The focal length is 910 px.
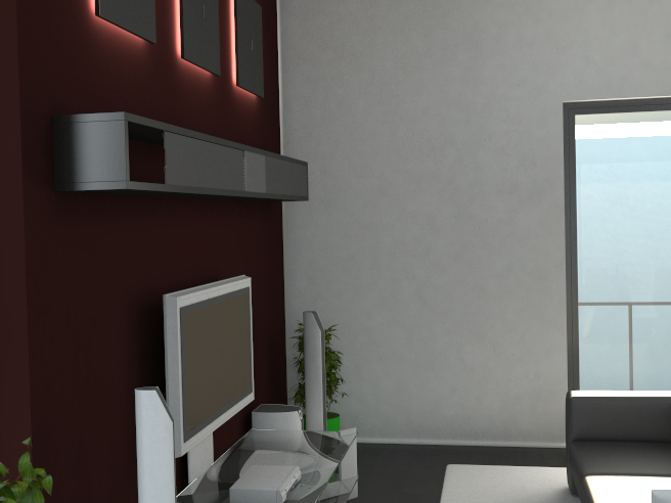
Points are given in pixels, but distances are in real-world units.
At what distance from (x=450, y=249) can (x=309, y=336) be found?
1.46m

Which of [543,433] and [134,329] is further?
[543,433]

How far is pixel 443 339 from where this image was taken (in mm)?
7317

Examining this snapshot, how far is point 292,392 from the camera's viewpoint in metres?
7.55

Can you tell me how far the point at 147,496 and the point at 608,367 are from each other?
457 centimetres

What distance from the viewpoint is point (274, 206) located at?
23.7 ft

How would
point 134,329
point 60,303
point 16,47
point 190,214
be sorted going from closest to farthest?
point 16,47
point 60,303
point 134,329
point 190,214

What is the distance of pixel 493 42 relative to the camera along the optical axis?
23.5ft

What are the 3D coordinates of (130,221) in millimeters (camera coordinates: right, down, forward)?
(-982, -145, 4309)

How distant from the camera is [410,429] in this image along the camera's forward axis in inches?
291

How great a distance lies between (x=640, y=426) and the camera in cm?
581

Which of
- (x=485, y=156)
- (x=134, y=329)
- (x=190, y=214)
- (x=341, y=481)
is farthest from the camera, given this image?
(x=485, y=156)

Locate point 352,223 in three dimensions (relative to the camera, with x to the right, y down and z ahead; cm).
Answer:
(14, -23, 740)

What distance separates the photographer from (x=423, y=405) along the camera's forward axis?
290 inches

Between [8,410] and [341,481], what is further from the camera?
[341,481]

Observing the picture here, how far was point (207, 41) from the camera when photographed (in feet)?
17.6

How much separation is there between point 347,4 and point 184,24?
2.64 metres

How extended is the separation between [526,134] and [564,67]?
1.90 feet

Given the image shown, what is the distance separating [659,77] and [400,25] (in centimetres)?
202

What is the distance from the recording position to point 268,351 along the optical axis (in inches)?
273

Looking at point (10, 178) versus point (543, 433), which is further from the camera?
point (543, 433)

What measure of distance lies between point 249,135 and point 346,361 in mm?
2109

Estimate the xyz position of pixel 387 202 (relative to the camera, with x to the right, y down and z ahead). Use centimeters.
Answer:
(42, -39, 735)
